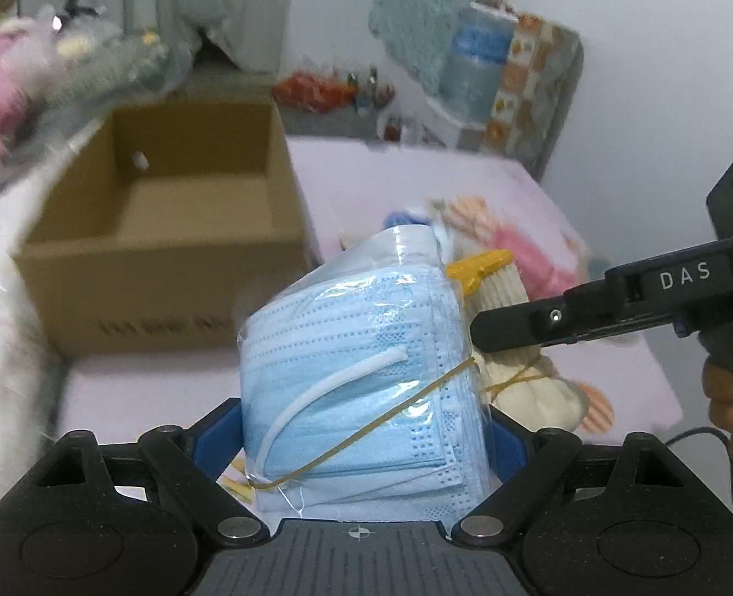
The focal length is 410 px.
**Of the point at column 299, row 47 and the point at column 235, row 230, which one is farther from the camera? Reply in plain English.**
The point at column 299, row 47 lies farther out.

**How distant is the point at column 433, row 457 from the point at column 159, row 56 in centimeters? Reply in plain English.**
I'd say 114.4cm.

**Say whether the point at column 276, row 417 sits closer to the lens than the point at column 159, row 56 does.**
Yep.

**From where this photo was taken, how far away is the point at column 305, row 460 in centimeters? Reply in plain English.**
10.8cm.

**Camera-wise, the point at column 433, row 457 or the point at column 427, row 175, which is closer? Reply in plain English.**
The point at column 433, row 457, I think.

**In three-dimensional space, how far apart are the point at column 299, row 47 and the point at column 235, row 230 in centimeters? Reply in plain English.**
Somewhere around 248.9cm.

